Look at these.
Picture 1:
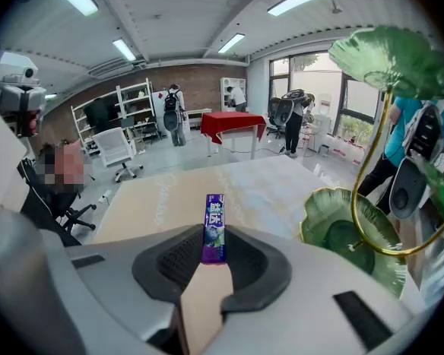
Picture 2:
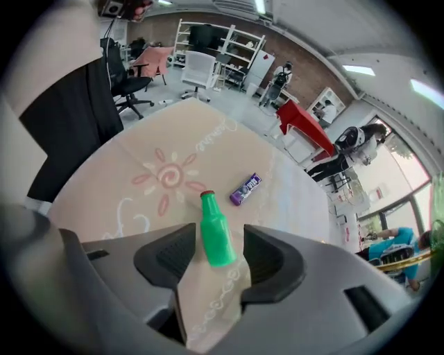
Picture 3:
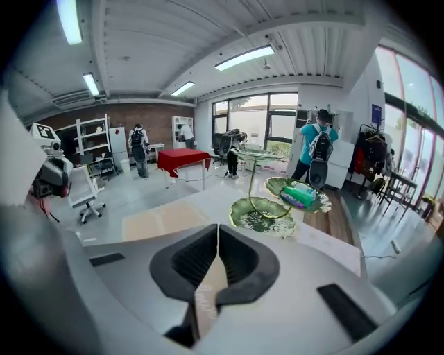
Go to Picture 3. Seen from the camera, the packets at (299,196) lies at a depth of 0.2 m.
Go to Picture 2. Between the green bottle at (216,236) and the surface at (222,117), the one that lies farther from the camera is the surface at (222,117).
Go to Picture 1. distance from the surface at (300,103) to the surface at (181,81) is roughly 4.0 m
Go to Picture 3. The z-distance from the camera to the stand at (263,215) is 0.4 m.
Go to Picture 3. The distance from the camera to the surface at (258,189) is 2.2 m.
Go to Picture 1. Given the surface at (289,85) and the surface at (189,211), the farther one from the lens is the surface at (289,85).
